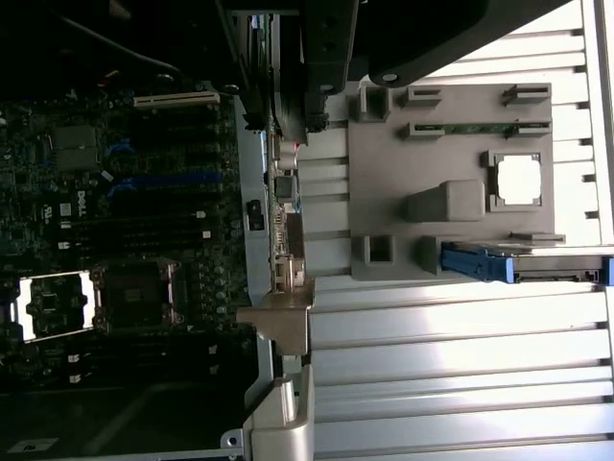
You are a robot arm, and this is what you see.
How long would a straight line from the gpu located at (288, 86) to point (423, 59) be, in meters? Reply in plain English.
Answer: roughly 0.055 meters
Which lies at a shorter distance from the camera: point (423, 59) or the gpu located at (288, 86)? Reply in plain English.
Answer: The nearer one is point (423, 59).
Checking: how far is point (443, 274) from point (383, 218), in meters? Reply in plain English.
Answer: Roughly 0.084 meters in a straight line.
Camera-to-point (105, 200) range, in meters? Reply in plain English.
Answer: I'd estimate 0.393 meters.
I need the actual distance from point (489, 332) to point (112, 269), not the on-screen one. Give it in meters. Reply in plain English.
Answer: Around 0.408 meters, point to point.
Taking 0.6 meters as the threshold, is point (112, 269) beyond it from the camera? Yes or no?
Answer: No.
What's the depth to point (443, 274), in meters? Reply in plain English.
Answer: The camera is 0.365 meters from point (443, 274).
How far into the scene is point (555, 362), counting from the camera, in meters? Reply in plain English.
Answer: I'd estimate 0.409 meters.
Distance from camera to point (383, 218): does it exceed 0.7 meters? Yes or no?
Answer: No.
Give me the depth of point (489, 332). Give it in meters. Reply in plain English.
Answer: Close to 0.409 meters.
